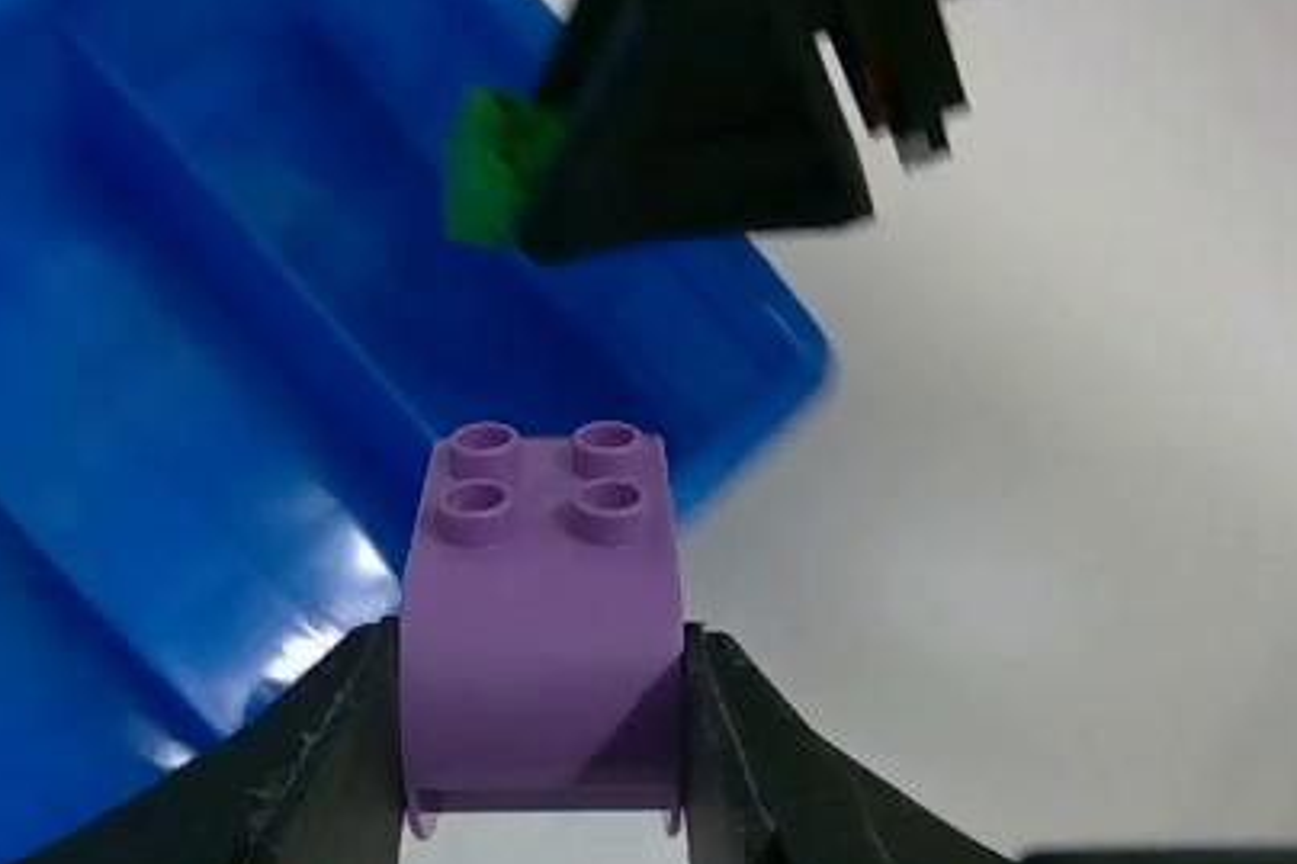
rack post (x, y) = Rack post not visible.
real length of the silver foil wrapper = Not in the image.
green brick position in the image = 496,168
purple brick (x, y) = 550,611
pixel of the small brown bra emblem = Not visible.
